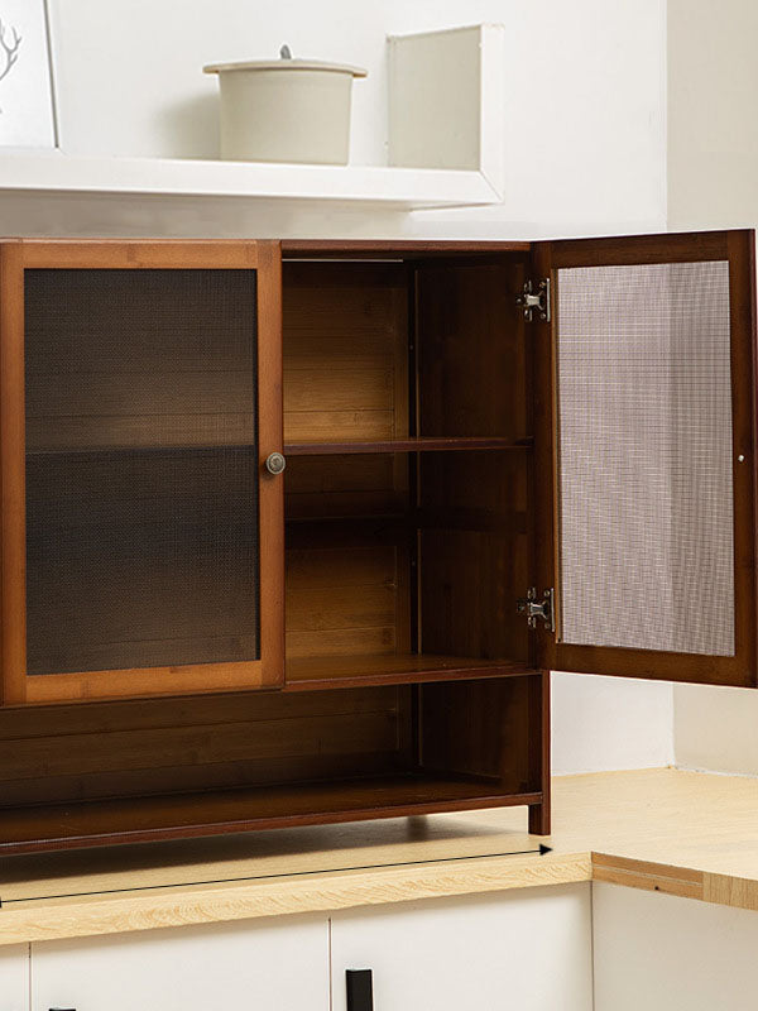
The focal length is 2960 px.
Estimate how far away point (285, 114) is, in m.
4.850
